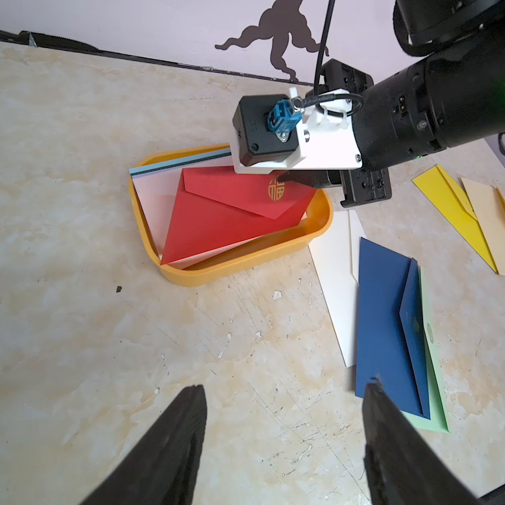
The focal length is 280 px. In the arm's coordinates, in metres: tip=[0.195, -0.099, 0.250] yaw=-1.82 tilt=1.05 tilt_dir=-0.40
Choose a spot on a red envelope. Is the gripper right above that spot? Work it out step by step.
Red envelope: at (211, 223)
Going straight down, the gripper lands at: (217, 421)
Gap right in the picture ≈ -0.032 m
Gap up in the picture ≈ 0.175 m
Picture right, in the arm's axes = (cos(yaw), sin(yaw)) = (cos(-1.82), sin(-1.82)) = (-0.247, -0.969)
Picture up, in the arm's axes = (-sin(yaw), cos(yaw)) = (0.969, -0.247)
Move = gap right × picture right + gap up × picture up = -0.032 × (-0.247, -0.969) + 0.175 × (0.969, -0.247) = (0.177, -0.012) m
Target = tip + move = (0.195, -0.099) + (0.177, -0.012) = (0.372, -0.111) m
Length of the move = √(0.177² + (-0.012)²) = 0.177 m
Lined up (within 0.02 m)? 0.177 ≥ 0.02, so no
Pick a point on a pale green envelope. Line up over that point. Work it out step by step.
Pale green envelope: at (436, 423)
Going straight down, the gripper lands at: (217, 421)
Gap right in the picture ≈ 0.274 m
Gap up in the picture ≈ -0.001 m
Picture right, in the arm's axes = (cos(yaw), sin(yaw)) = (cos(-1.82), sin(-1.82)) = (-0.247, -0.969)
Picture up, in the arm's axes = (-sin(yaw), cos(yaw)) = (0.969, -0.247)
Move = gap right × picture right + gap up × picture up = 0.274 × (-0.247, -0.969) + (-0.001) × (0.969, -0.247) = (-0.069, -0.265) m
Target = tip + move = (0.195, -0.099) + (-0.069, -0.265) = (0.126, -0.364) m
Length of the move = √((-0.069)² + (-0.265)²) = 0.274 m
Lined up before moving (within 0.02 m)? 0.274 ≥ 0.02, so no
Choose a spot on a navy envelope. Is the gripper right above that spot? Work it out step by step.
Navy envelope: at (382, 354)
Going straight down, the gripper lands at: (217, 421)
Gap right in the picture ≈ 0.208 m
Gap up in the picture ≈ 0.072 m
Picture right, in the arm's axes = (cos(yaw), sin(yaw)) = (cos(-1.82), sin(-1.82)) = (-0.247, -0.969)
Picture up, in the arm's axes = (-sin(yaw), cos(yaw)) = (0.969, -0.247)
Move = gap right × picture right + gap up × picture up = 0.208 × (-0.247, -0.969) + 0.072 × (0.969, -0.247) = (0.018, -0.219) m
Target = tip + move = (0.195, -0.099) + (0.018, -0.219) = (0.213, -0.318) m
Length of the move = √(0.018² + (-0.219)²) = 0.220 m
Lined up (within 0.02 m)? 0.220 ≥ 0.02, so no
